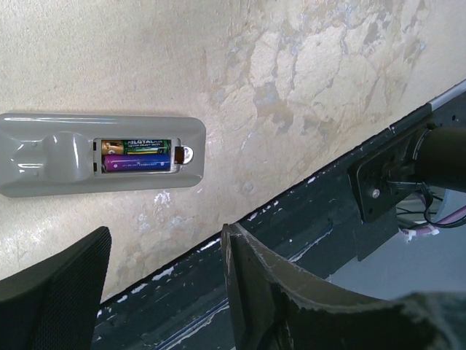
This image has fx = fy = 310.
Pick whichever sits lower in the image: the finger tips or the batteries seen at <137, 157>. The finger tips.
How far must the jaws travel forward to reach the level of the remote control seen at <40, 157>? About 4.6 cm.
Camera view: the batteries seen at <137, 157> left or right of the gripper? Left.
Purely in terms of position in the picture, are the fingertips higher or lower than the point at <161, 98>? Lower.
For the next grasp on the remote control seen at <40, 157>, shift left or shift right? Left.
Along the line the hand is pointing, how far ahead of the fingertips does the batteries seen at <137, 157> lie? About 6.3 cm.
